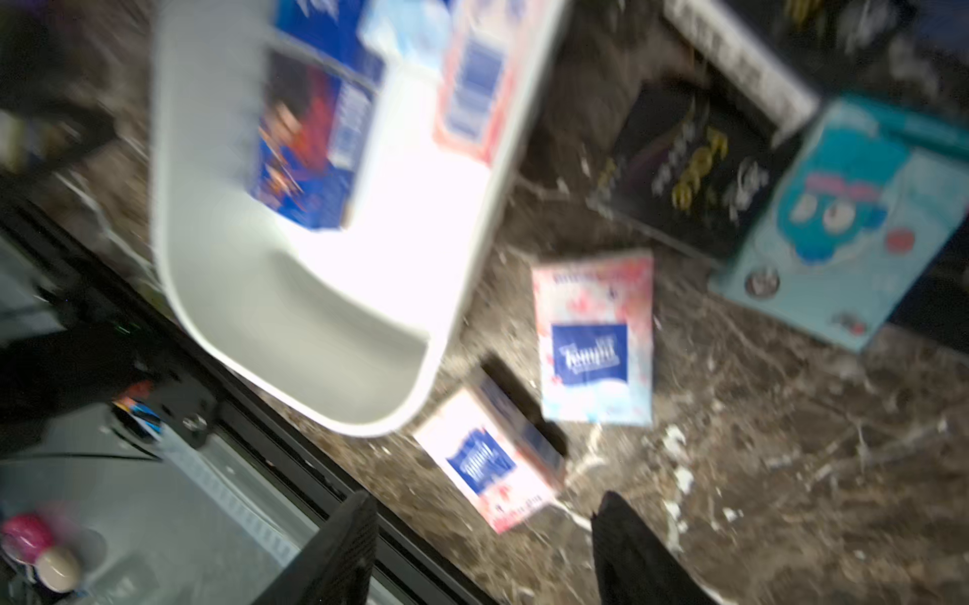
Is it a move to the right to line the TCP up with the teal pack at (849, 220)?
[a] Yes
[b] No
[a]

Is it a move to the right to line the TCP up with the black pack at (692, 172)?
[a] Yes
[b] No
[a]

How far ahead along the tool axis is the black pack at (692, 172) from the TCP?
[a] 271mm
[b] 153mm
[c] 86mm
[d] 49mm
[c]

Looking down the gripper's axis, how far ahead of the tips is the teal pack at (849, 220)?
[a] 61mm
[b] 35mm
[a]

What's the image-vertical offset of the black pack at (692, 172) from the gripper's line in the wrist camera?
[a] up by 72mm
[b] down by 72mm
[a]

